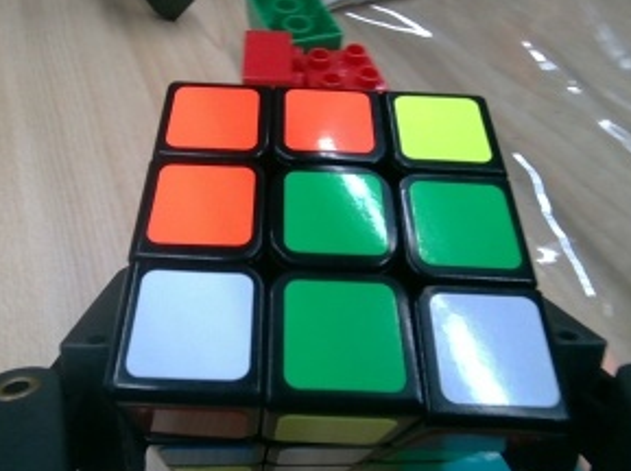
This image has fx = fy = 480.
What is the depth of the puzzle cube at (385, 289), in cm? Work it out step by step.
Actual size: about 5.9 cm
Opposite edges: (130, 278), (537, 296)
Size in pixels = sqrt((537 - 130)^2 + (296 - 278)^2) = 407 px
Distance from the camera = focal length * actual size / size in pixels = 480 * 5.9 / 407 = 7.0 cm
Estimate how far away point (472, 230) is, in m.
0.07
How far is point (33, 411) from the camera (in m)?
0.06
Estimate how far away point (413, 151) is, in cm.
8.2
